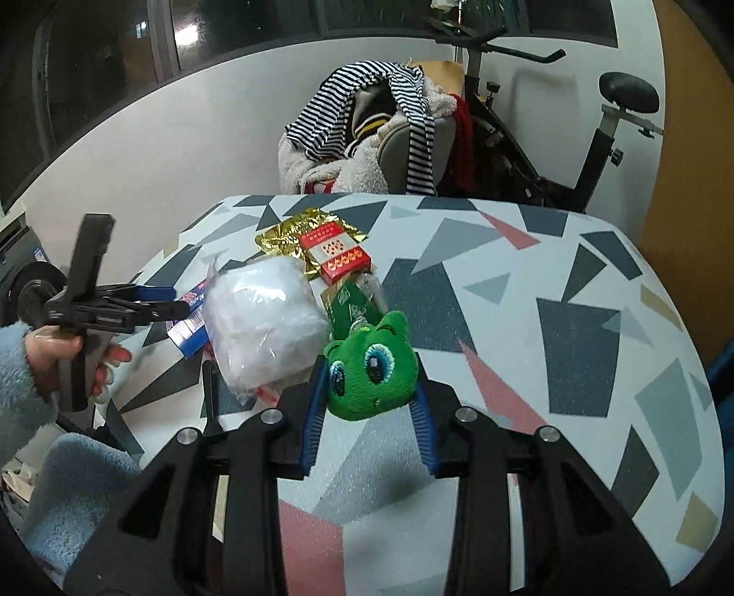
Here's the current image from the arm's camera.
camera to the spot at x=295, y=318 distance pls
I'd estimate 21.2 cm.
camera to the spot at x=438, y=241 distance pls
I'd estimate 38.8 cm.
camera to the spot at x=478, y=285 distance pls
I'd estimate 30.5 cm.
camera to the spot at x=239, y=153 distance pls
I'd estimate 97.7 cm.
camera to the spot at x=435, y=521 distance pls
I'd estimate 13.7 cm.
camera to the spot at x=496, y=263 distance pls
I'd estimate 33.2 cm.
